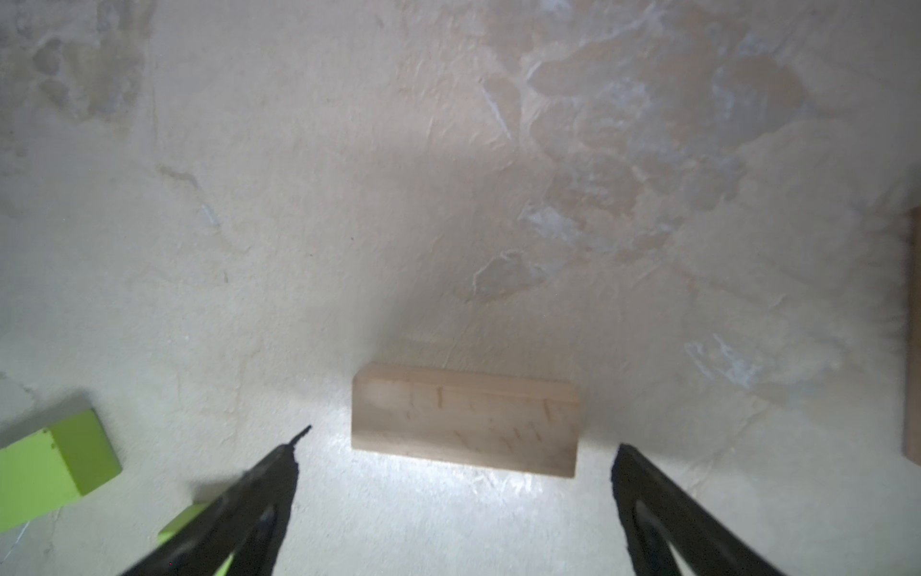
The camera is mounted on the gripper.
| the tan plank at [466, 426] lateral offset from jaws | right 0.5 centimeters |
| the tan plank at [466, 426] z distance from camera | 10.6 centimeters |
